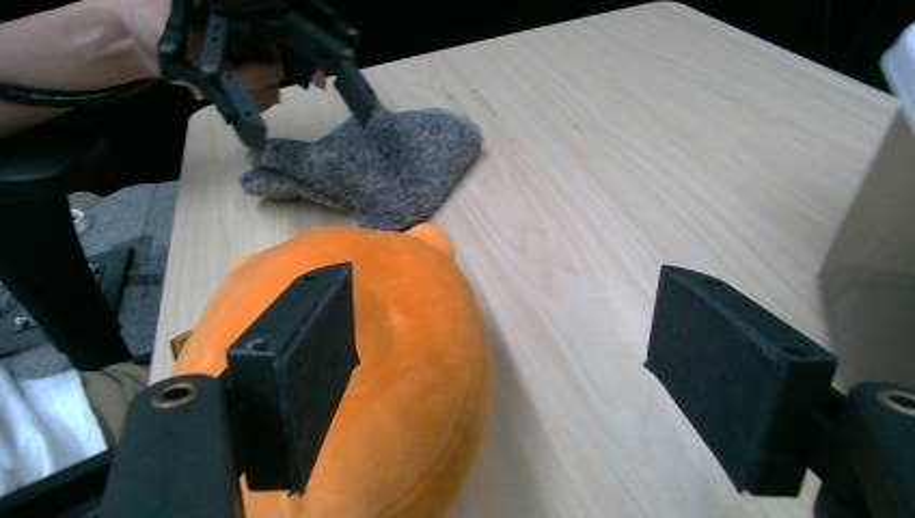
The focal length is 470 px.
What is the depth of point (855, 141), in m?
0.362
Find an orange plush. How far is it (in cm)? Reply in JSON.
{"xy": [408, 428], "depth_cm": 14.1}
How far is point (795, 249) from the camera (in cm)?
29.0
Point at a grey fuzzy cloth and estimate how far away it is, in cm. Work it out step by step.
Pixel: (378, 171)
Edge pixels: (251, 169), (467, 169)
Size in the image = 467 - 251 = 216 px
Physical size ≈ 16.0 cm
Distance = focal length × physical size / size in the image = 470 × 16.0 / 216 = 34.8 cm
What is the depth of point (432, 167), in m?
0.353
